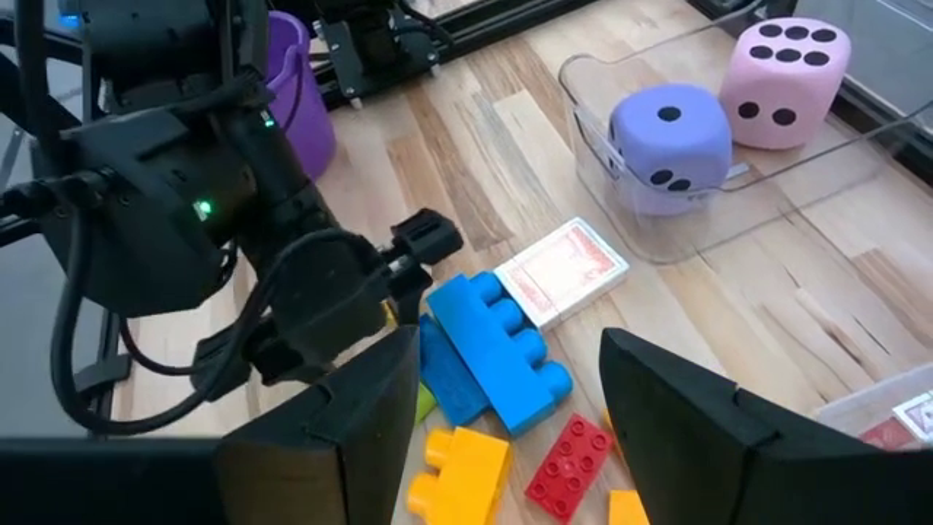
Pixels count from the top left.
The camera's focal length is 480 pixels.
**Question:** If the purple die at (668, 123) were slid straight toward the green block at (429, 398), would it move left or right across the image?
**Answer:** left

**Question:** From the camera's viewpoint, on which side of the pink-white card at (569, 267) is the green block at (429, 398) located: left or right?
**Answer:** left

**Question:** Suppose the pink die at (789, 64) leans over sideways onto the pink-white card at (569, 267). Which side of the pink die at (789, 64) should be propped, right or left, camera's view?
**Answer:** left

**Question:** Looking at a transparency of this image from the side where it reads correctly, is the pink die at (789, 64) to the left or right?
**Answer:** right

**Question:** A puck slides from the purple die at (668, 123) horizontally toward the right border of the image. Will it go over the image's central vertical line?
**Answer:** no

